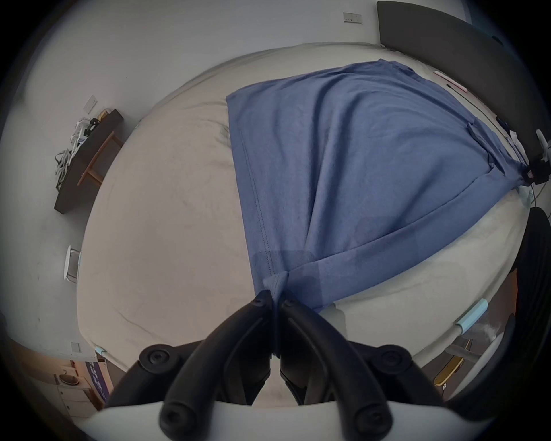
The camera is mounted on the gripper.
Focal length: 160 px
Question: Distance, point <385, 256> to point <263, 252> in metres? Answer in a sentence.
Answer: I'd say 0.108 m.

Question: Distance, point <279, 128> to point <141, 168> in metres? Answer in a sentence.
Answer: I'd say 0.365 m.

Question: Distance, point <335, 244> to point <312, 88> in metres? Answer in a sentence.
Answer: I'd say 0.325 m.

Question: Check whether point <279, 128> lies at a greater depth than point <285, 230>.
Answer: yes

